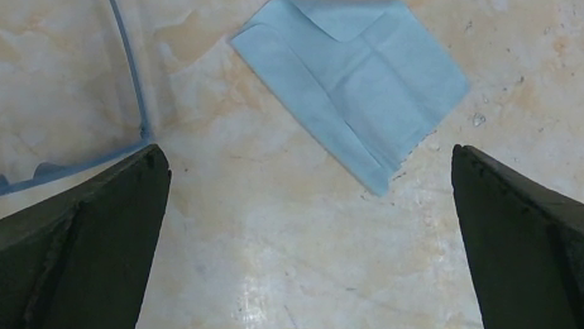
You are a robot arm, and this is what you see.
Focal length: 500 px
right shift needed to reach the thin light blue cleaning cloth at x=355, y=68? yes
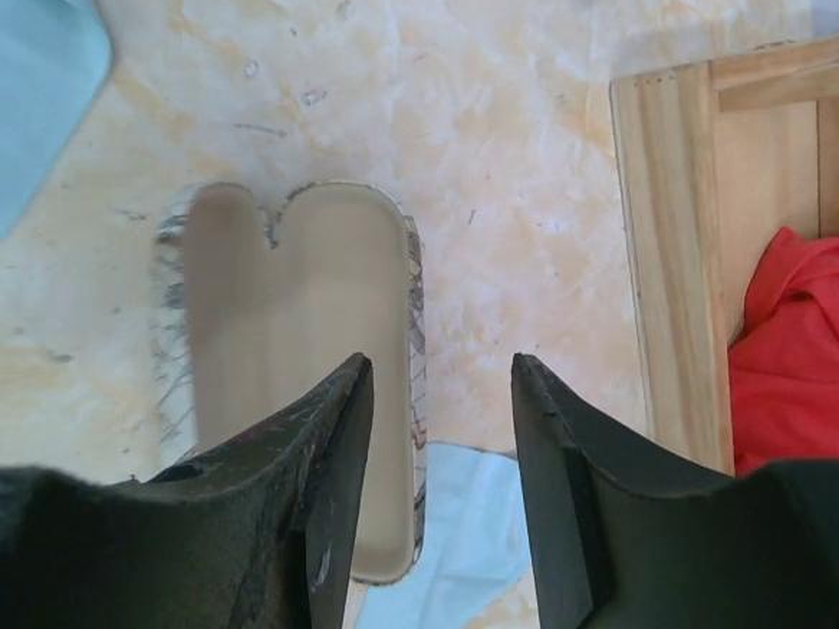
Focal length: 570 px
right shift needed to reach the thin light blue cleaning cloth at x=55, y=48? no
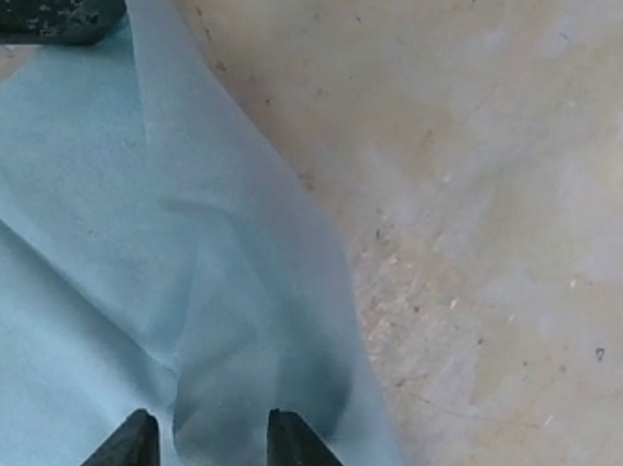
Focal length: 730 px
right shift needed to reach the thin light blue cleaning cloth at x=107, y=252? no
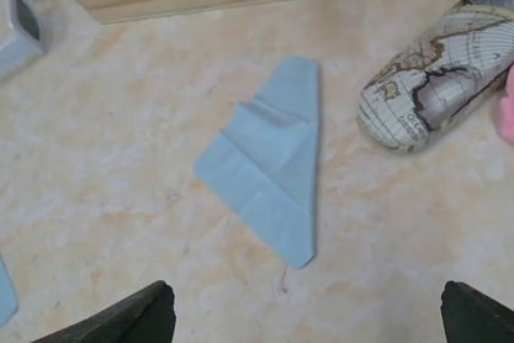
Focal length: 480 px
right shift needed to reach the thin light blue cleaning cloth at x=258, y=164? no
